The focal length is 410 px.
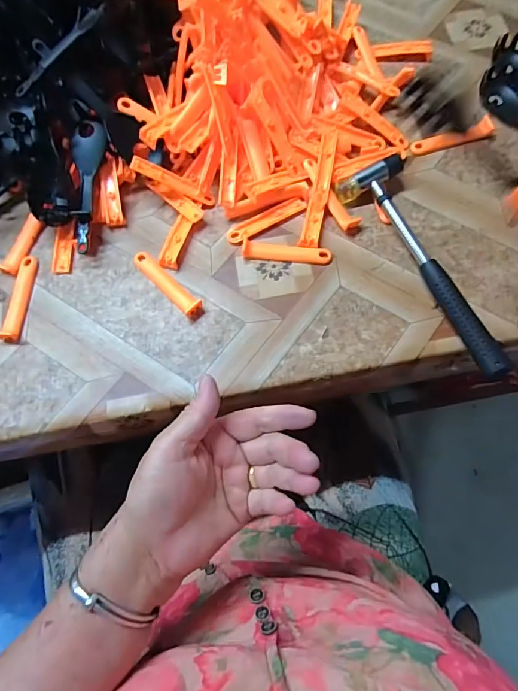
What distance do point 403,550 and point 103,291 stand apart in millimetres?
387

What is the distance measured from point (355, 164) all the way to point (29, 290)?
12.03 inches

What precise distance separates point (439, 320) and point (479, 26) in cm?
35.8

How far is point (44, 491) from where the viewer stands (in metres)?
0.448

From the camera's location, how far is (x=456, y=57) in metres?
0.431

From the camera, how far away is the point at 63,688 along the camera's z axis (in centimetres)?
23.5

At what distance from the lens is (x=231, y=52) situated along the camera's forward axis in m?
0.351

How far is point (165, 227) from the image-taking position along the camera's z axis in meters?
0.368

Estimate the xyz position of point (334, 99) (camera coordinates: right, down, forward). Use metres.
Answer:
(0.072, -0.237, 0.396)

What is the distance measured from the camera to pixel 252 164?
1.205ft

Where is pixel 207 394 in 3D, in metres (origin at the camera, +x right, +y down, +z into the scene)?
(-0.035, 0.033, 0.275)

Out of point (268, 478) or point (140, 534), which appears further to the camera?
point (268, 478)

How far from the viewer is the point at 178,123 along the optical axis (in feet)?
1.145

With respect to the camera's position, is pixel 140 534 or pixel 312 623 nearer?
pixel 140 534

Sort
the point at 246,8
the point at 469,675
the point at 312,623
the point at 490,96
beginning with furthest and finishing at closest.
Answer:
the point at 490,96 → the point at 246,8 → the point at 312,623 → the point at 469,675

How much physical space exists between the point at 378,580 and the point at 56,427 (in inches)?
12.51

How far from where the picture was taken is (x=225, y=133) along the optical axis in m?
0.352

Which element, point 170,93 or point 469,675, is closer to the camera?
point 469,675

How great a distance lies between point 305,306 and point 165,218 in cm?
15.1

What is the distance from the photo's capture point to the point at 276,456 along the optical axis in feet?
0.924

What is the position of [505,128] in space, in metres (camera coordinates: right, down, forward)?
(0.239, -0.210, 0.397)

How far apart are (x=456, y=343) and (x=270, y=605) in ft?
0.810

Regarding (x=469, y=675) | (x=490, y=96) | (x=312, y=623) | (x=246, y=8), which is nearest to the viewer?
(x=469, y=675)
